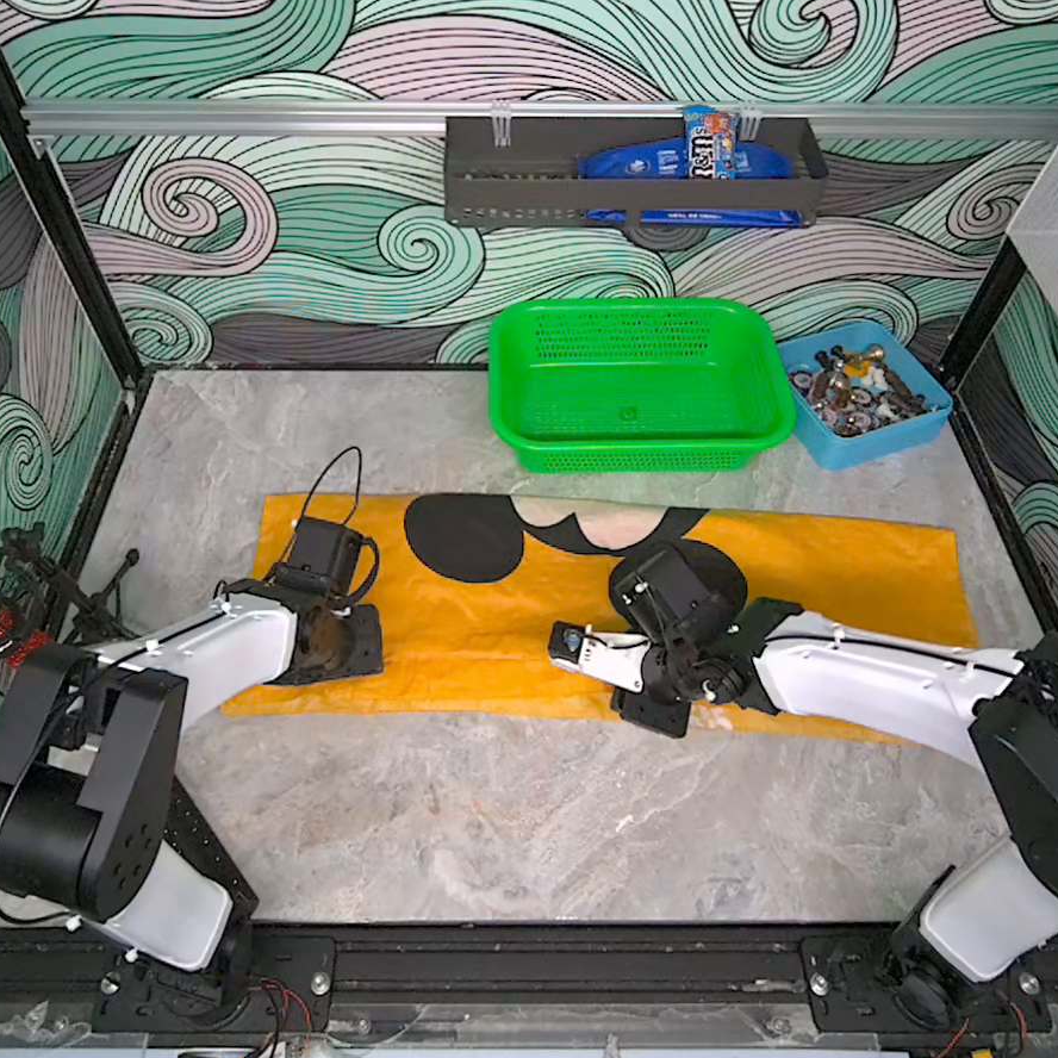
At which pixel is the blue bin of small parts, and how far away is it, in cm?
(860, 393), 119.9 cm
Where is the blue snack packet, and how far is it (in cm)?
(711, 145), 91.5 cm
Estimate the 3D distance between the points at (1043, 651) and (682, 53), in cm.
70.2
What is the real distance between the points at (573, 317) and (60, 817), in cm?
89.7
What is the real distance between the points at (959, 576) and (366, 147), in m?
0.857
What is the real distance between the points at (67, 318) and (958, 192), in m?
1.133
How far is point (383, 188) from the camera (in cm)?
107.0
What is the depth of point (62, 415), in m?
1.106
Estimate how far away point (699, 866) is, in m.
0.816
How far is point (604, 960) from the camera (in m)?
0.773
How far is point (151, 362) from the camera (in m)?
1.265
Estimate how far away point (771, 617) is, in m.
0.661
